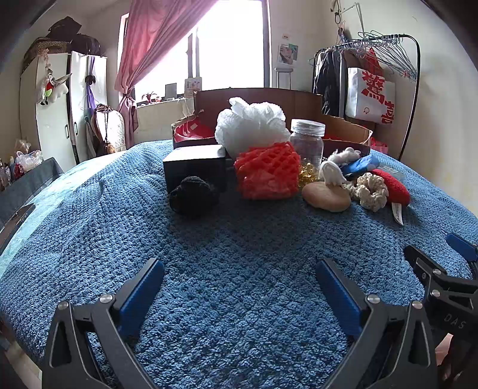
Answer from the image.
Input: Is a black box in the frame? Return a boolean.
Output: True
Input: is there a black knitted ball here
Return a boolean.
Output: True
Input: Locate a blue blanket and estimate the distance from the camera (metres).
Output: 239,248, 0.12 metres
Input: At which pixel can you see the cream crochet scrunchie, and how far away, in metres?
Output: 372,191, 0.16 metres
